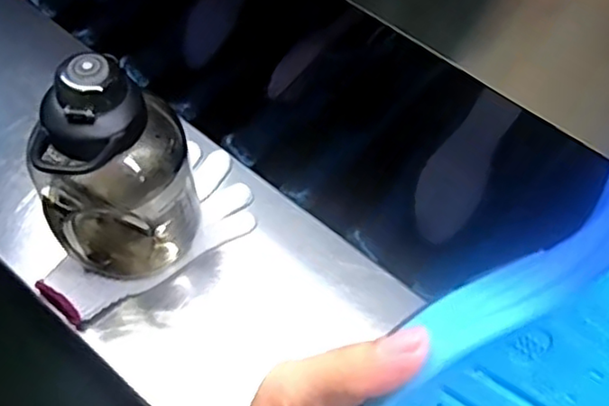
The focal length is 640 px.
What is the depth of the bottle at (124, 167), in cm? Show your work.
Opposite edges: (107, 55), (108, 279)
Actual size ≈ 19.2 cm
Apparent size = sqrt((108 - 107)^2 + (279 - 55)^2) = 224 px
Depth = focal length * actual size / apparent size = 640 * 19.2 / 224 = 54.9 cm
